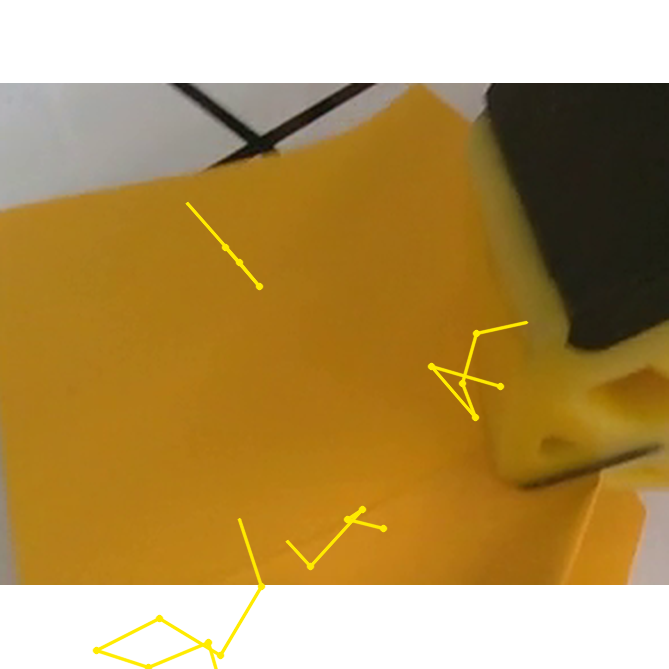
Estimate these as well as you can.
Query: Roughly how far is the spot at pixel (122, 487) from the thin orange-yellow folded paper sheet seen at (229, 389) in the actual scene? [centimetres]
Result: 2.4 cm
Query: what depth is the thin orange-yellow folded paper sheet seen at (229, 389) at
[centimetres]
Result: 15.7 cm
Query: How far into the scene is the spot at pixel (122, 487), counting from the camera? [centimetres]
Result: 14.6 cm
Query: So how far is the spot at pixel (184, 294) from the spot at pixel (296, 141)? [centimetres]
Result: 4.8 cm
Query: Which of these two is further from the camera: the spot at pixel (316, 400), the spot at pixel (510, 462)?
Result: The spot at pixel (316, 400)
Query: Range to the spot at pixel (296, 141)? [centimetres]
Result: 19.8 cm
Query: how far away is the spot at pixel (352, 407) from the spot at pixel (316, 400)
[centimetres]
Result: 0.6 cm
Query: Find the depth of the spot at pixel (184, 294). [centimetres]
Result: 17.0 cm
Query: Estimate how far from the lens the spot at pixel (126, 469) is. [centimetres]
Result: 14.8 cm
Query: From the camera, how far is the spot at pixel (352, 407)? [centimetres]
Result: 15.5 cm
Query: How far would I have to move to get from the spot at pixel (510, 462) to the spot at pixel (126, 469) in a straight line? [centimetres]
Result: 7.2 cm
